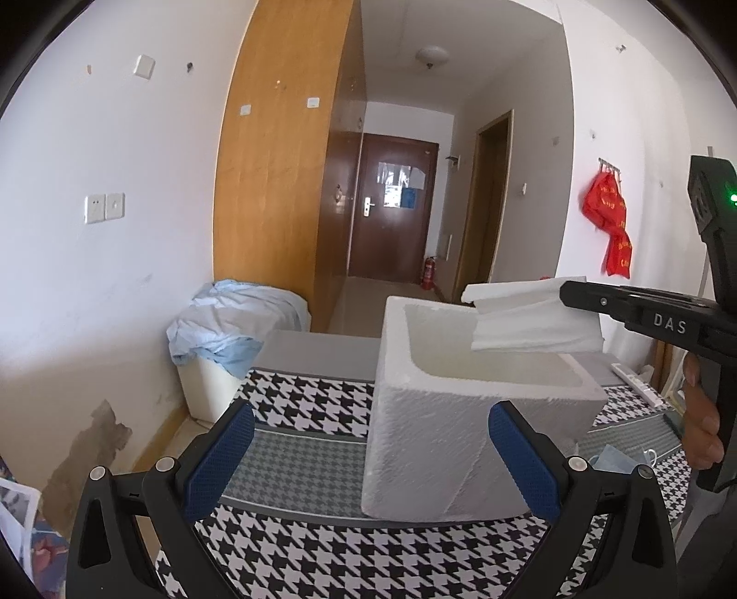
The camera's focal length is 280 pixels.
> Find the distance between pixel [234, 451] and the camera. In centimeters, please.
8.5
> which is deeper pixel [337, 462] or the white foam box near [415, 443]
pixel [337, 462]
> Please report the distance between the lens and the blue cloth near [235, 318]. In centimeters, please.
111.9
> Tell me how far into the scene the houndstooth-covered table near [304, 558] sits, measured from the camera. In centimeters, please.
17.3
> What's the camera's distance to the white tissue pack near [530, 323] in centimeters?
20.0
